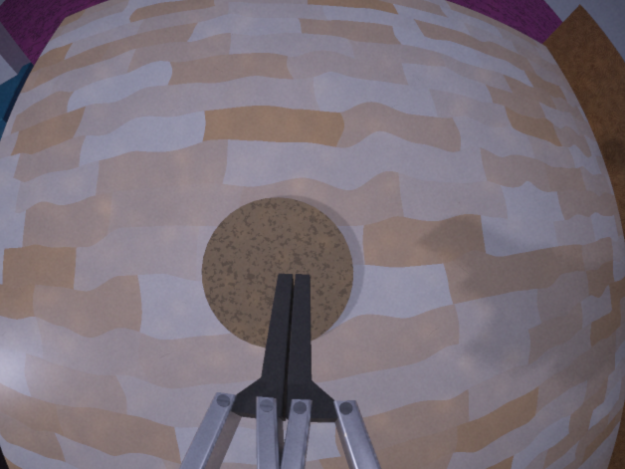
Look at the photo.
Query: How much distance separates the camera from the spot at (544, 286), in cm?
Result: The depth is 20.1 cm.
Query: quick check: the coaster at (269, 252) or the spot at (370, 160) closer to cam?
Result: The coaster at (269, 252), it seems.
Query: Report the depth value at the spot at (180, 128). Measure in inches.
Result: The camera is 7.5 in from the spot at (180, 128).
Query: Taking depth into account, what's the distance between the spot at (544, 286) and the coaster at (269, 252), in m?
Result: Looks like 0.257 m.
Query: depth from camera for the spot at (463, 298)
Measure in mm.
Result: 188 mm from the camera.
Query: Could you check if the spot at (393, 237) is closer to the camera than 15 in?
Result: yes
